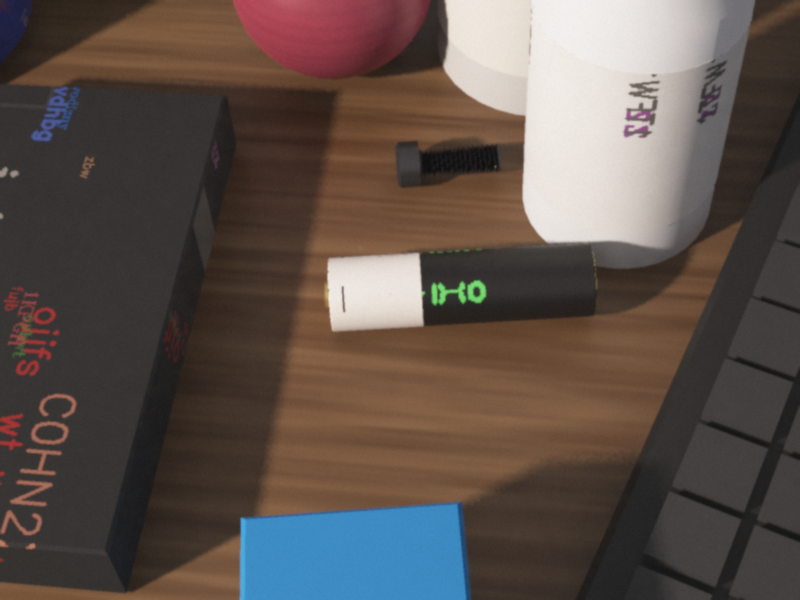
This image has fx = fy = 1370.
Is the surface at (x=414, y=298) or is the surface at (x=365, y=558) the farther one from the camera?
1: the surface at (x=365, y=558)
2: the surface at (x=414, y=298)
2: the surface at (x=414, y=298)
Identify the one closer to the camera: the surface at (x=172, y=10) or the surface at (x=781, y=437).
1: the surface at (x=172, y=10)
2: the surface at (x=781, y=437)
2: the surface at (x=781, y=437)
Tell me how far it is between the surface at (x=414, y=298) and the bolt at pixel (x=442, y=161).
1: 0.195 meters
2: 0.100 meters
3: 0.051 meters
3: 0.051 meters
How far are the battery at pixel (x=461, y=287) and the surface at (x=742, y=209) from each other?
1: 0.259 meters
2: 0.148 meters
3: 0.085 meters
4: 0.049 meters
3: 0.085 meters
